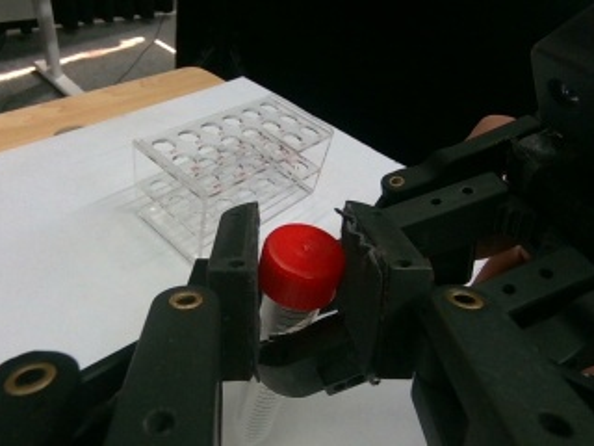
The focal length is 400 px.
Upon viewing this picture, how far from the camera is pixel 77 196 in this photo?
0.33 meters

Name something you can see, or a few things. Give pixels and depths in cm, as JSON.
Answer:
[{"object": "red cap", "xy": [297, 270], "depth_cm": 9.6}]

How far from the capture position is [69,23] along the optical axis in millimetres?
1979

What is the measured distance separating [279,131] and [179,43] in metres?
1.29

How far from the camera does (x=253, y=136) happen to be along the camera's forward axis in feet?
1.10

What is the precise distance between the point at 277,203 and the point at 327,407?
19.3 centimetres

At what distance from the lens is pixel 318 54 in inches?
44.45

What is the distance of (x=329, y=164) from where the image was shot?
0.46 m

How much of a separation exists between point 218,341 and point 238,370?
0.02 metres

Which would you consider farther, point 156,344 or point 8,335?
point 8,335

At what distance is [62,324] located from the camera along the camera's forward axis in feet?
0.81

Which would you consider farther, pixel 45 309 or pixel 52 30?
pixel 52 30

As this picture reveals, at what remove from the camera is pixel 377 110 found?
105.4 centimetres

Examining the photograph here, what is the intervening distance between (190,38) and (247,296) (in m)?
1.55

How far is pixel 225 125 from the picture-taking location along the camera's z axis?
336mm

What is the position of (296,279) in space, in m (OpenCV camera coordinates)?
(0.000, 0.013, 0.095)

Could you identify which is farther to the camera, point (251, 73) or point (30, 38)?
point (30, 38)

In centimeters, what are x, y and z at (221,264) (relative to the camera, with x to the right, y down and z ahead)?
(-1.4, 0.8, 7.5)
